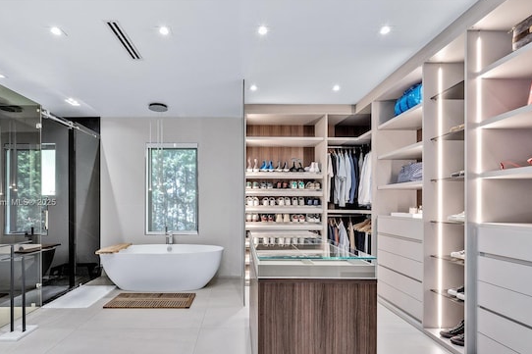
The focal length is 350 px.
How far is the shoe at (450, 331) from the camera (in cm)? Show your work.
Opposite edges: (440, 335), (464, 323)
Actual span across the line of sight ≈ 22.2 cm
Span in pixels = √((464 - 440)² + (335 - 323)²) = 27 px
Depth = focal length × actual span / span in pixels = 350 × 22.2 / 27 = 287.8 cm
